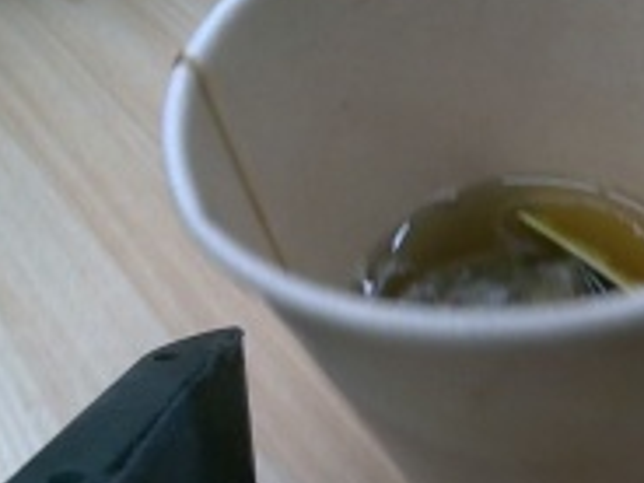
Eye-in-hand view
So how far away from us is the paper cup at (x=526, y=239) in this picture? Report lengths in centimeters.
About 12.4 centimeters

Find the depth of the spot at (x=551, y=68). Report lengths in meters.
About 0.116 meters

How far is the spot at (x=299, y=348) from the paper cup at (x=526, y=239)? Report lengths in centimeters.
About 5.8 centimeters

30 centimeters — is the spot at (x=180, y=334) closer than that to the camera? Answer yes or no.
Yes

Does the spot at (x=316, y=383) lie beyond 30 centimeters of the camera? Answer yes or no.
No

